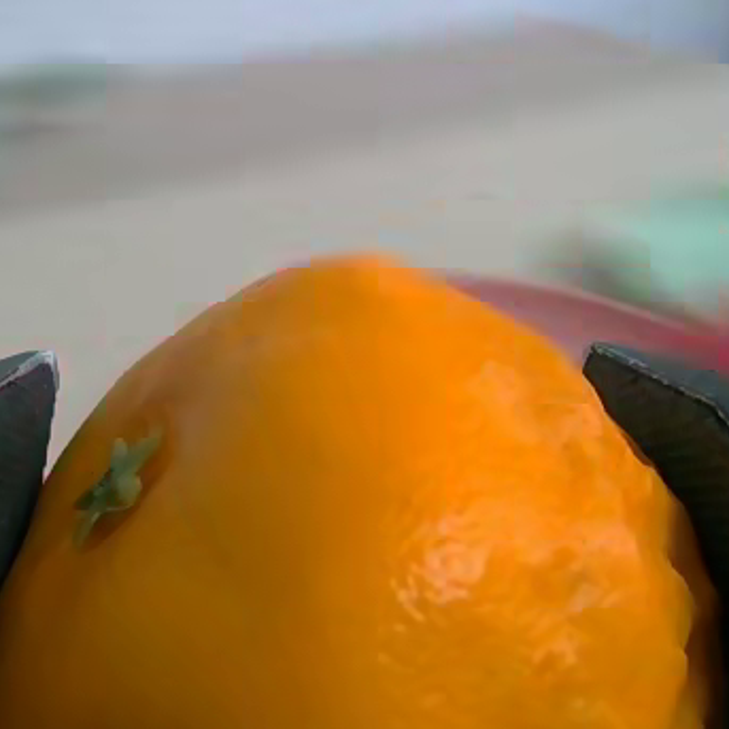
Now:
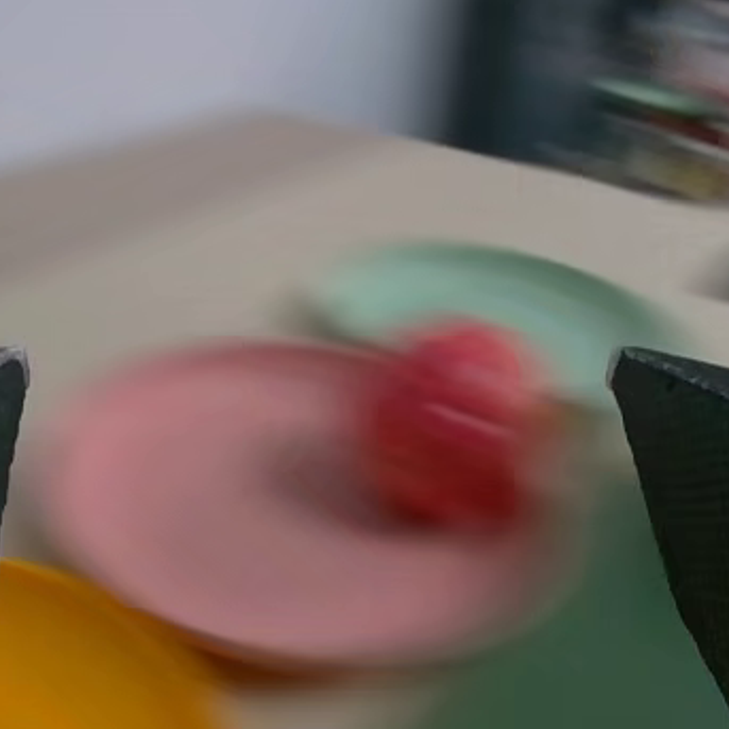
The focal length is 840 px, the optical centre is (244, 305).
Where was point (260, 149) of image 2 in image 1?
[549, 63]
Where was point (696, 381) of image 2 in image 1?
on the gripper
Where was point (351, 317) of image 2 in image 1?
[641, 270]
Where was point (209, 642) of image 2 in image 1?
hidden
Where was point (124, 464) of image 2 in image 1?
hidden
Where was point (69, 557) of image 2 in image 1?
hidden
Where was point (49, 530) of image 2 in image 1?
hidden
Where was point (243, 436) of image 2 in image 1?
hidden
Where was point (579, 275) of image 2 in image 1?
out of view
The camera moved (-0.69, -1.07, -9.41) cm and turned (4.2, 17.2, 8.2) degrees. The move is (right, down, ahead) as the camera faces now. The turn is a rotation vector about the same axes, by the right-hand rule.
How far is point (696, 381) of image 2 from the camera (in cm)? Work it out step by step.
Same point in image 1: it moves with the camera, so can't triangulate
Depth by eye ≈ 8.0 cm
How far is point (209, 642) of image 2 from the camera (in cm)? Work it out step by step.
Same point in image 1: hidden, so can't triangulate
Depth by eye ≈ 25.0 cm
